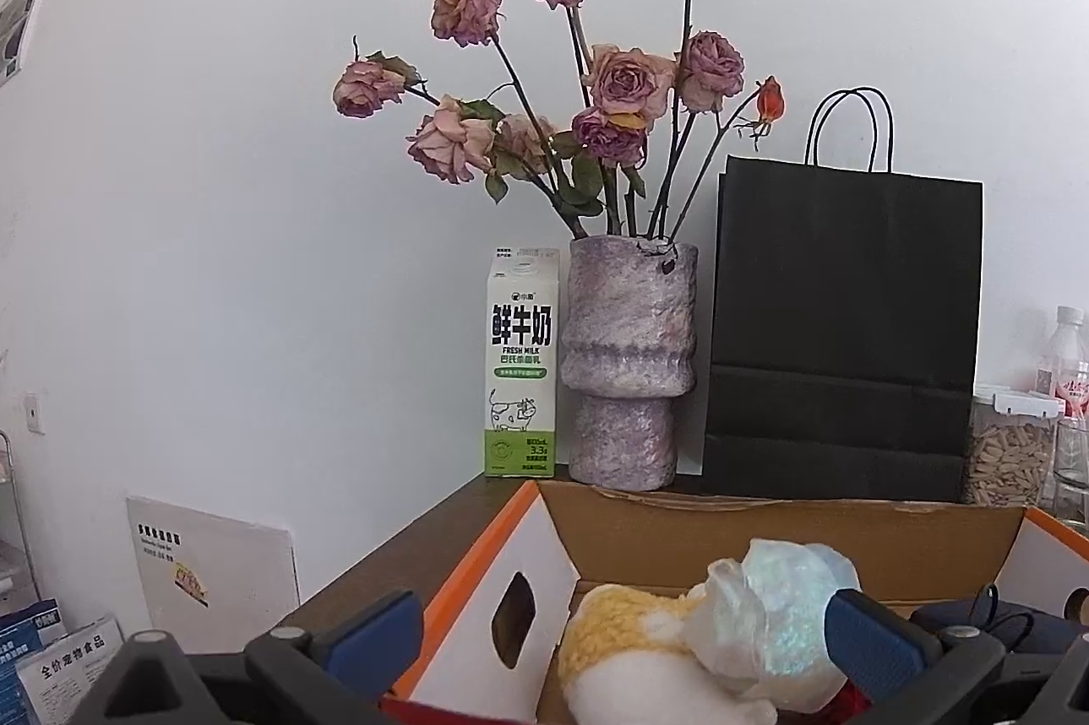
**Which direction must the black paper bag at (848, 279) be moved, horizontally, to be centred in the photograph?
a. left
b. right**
a

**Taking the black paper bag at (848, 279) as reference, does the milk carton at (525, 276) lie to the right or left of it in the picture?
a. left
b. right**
a

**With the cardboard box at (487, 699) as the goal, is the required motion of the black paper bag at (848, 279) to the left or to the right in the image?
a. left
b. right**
a

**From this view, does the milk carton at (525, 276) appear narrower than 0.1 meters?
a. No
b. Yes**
b

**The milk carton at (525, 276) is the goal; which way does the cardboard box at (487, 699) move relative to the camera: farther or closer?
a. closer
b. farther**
b

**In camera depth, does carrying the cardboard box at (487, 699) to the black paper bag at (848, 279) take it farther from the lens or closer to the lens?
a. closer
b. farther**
b

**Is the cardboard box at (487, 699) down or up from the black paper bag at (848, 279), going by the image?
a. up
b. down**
b

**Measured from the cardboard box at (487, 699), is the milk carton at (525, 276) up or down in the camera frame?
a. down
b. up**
b

